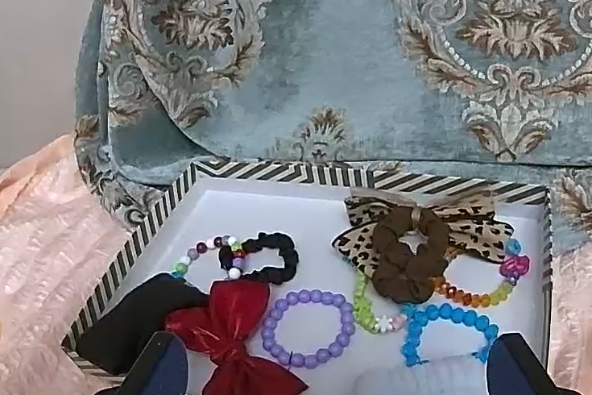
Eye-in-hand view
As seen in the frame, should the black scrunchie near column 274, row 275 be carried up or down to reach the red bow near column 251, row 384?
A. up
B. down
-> B.
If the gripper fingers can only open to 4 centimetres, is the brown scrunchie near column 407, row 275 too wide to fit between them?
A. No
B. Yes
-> B.
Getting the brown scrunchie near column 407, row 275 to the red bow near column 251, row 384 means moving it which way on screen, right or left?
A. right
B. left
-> B.
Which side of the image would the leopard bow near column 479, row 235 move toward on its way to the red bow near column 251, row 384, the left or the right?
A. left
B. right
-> A.
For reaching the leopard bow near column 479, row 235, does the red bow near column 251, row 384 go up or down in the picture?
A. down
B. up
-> B.
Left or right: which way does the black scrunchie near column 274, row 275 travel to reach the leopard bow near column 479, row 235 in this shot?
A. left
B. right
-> B.
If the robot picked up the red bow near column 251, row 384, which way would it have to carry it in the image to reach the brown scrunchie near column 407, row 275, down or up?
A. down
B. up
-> B.
